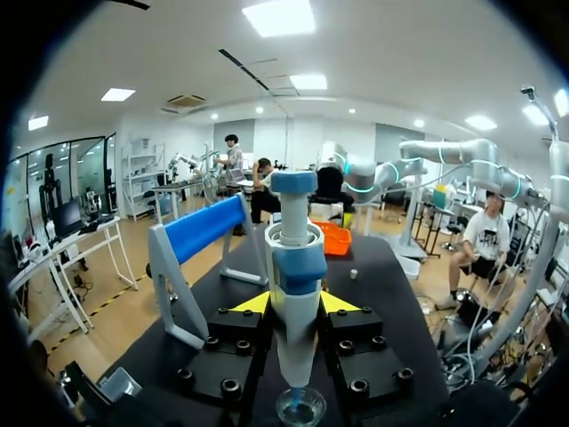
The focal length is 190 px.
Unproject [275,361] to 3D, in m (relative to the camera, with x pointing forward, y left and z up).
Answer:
(0.303, 0.038, -0.277)

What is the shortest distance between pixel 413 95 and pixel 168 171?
6.02 metres

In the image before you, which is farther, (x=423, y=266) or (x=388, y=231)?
(x=388, y=231)

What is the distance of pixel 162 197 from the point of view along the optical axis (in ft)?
11.49

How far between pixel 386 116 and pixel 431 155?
4.37 meters

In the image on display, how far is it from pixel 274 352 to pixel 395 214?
4.95 meters

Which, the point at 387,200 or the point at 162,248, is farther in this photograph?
the point at 387,200

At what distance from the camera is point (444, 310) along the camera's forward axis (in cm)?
122.0

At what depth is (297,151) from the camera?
17.131ft

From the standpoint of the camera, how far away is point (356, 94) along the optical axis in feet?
9.88

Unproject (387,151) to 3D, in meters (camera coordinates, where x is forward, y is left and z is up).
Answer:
(4.786, -2.735, 2.092)

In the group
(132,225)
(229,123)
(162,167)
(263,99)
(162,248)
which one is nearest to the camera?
(162,248)

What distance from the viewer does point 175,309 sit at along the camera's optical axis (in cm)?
39.5

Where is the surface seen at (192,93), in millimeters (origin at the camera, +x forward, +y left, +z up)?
(2715, 2031, 2586)

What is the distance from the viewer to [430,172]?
4.62 meters

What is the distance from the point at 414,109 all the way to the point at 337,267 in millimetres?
4288

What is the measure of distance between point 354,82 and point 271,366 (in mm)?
3622

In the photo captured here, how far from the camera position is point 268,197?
2725 mm

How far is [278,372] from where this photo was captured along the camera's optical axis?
0.912 feet

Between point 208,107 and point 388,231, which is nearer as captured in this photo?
point 388,231

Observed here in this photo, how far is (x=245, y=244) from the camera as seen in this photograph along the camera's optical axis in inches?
31.64

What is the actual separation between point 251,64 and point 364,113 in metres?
3.10

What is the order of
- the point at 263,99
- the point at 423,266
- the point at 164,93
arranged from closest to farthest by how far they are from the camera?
the point at 423,266 → the point at 164,93 → the point at 263,99
